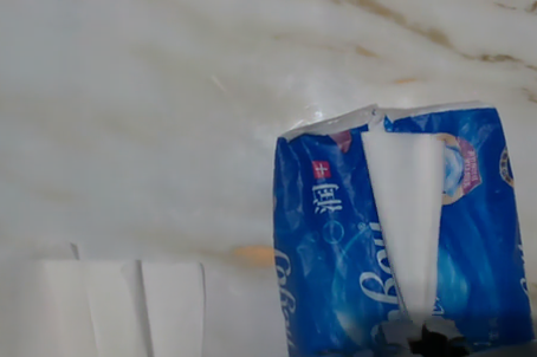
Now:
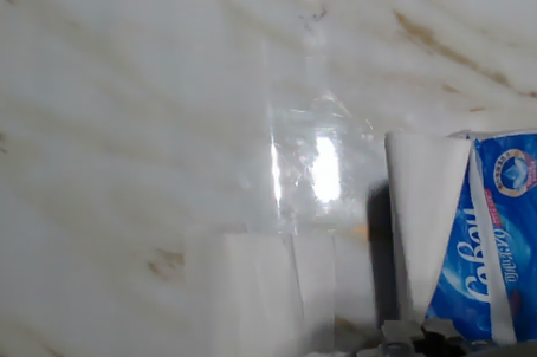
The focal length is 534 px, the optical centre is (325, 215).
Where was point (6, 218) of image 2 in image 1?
out of view
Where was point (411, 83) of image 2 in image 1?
[310, 44]
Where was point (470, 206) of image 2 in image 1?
[375, 218]
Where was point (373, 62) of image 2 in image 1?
[257, 16]
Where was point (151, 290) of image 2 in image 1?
out of view
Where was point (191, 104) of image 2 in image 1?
[5, 80]
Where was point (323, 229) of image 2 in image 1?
[186, 252]
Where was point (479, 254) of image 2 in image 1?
[390, 291]
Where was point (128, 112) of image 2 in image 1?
out of view
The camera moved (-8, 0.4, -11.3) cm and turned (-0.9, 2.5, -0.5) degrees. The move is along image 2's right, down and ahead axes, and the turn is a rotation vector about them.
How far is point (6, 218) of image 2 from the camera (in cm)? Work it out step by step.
Same point in image 1: out of view, so can't triangulate
Estimated depth ≈ 37.3 cm
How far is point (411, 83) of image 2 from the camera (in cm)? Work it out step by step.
Same point in image 1: (310, 44)
Lens distortion: small
With the camera's turn undone = (310, 44) rotated by (0.9, -2.5, 0.5) degrees = (288, 34)
Shift in x = 288 − 411 = -123 px
Pixels from centre = 288 − 325 = -37 px
Depth = (focal length × move right − pixels from centre × move ahead) ÷ shift = (534 × (-8) − (-37) × (-11.3)) ÷ (-123) = (-4272 − 418.1) ÷ (-123) = -4690.1 ÷ (-123) = 38.1 cm
